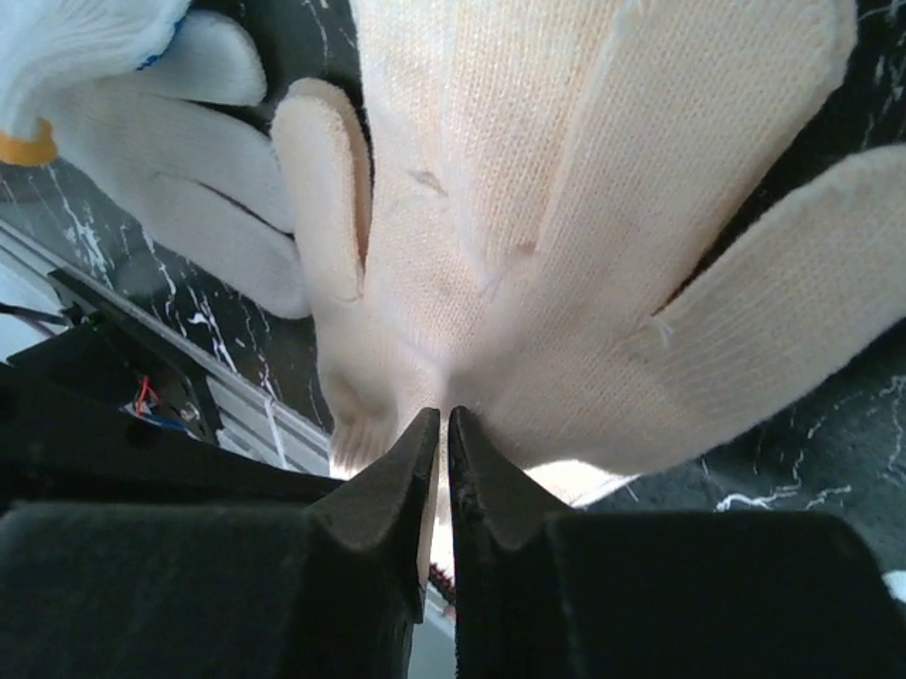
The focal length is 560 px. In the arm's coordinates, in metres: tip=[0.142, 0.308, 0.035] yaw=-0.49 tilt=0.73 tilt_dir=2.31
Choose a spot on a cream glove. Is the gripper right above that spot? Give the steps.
Cream glove: at (568, 152)
Where the gripper would land: (452, 411)
Gap right in the picture ~ 0.023 m
Gap up in the picture ~ 0.074 m
Picture right, in the arm's axes = (cos(yaw), sin(yaw)) = (cos(-0.49), sin(-0.49)) = (0.882, -0.471)
Picture up, in the arm's axes = (-sin(yaw), cos(yaw)) = (0.471, 0.882)
Move = gap right * picture right + gap up * picture up = 0.023 * (0.882, -0.471) + 0.074 * (0.471, 0.882) = (0.055, 0.054) m
New position = tip + move = (0.142, 0.308) + (0.055, 0.054) = (0.197, 0.362) m
Distance to move = sqrt(0.055**2 + 0.054**2) = 0.077 m
Lined up (within 0.02 m)? 0.077 >= 0.02, so no
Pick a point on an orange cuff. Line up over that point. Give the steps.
Orange cuff: at (17, 152)
Where the gripper would land: (452, 411)
Gap right in the picture ~ -0.123 m
Gap up in the picture ~ 0.054 m
Picture right, in the arm's axes = (cos(yaw), sin(yaw)) = (cos(-0.49), sin(-0.49)) = (0.882, -0.471)
Picture up, in the arm's axes = (-sin(yaw), cos(yaw)) = (0.471, 0.882)
Move = gap right * picture right + gap up * picture up = -0.123 * (0.882, -0.471) + 0.054 * (0.471, 0.882) = (-0.083, 0.106) m
New position = tip + move = (0.142, 0.308) + (-0.083, 0.106) = (0.059, 0.414) m
Distance to move = sqrt((-0.083)**2 + 0.106**2) = 0.135 m
Lined up before moving (within 0.02 m)? 0.135 >= 0.02, so no
